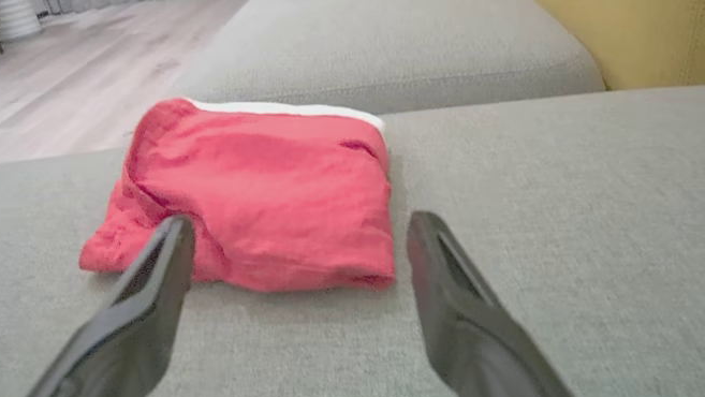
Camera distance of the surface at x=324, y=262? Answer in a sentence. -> Along the camera's viewing axis, the surface at x=324, y=262 is 23.0 centimetres out.
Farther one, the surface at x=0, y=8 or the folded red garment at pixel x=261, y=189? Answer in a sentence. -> Of the two, the surface at x=0, y=8 and the folded red garment at pixel x=261, y=189, the farther is the surface at x=0, y=8.
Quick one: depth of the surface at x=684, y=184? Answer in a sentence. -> The depth at the surface at x=684, y=184 is 30.7 centimetres.
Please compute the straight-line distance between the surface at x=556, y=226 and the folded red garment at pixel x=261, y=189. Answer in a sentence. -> The segment joining the surface at x=556, y=226 and the folded red garment at pixel x=261, y=189 has a length of 15.0 centimetres.
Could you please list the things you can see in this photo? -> A folded red cloth item with a white edge, grey upholstered seating, a yellow upholstered section, a light wood-look floor, part of a white object in the corner, and two gripper fingers.
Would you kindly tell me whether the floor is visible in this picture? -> Yes, at the upper left.
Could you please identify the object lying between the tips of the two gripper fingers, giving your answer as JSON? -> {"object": "folded red cloth item with a white edge"}
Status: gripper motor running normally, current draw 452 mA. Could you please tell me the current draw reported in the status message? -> 452 mA
